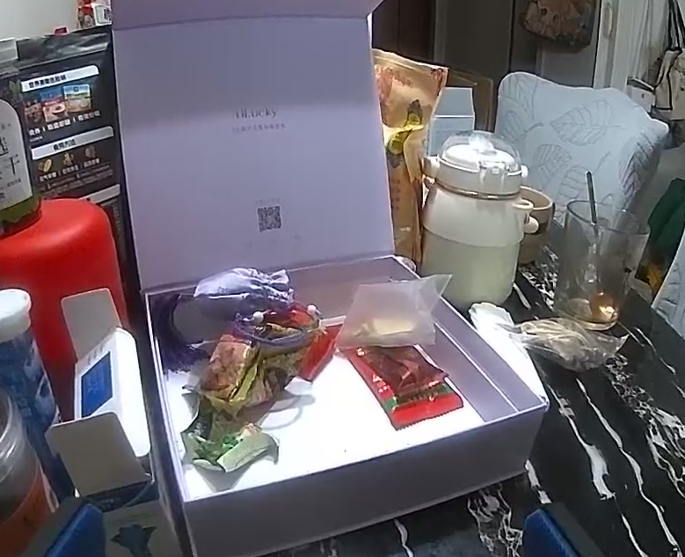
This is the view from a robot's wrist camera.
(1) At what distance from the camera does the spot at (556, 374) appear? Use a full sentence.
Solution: The spot at (556, 374) appears at a camera distance of 43.3 cm.
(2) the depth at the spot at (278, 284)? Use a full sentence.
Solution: The depth of the spot at (278, 284) is 39.5 cm.
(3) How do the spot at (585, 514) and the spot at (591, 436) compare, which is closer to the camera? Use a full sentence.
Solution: Between the spot at (585, 514) and the spot at (591, 436), the one that comes first in depth is the spot at (585, 514).
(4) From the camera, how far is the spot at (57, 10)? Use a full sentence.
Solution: Judging by eye, the spot at (57, 10) is 77.5 cm from the camera.
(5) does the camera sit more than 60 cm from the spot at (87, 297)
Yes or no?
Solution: no
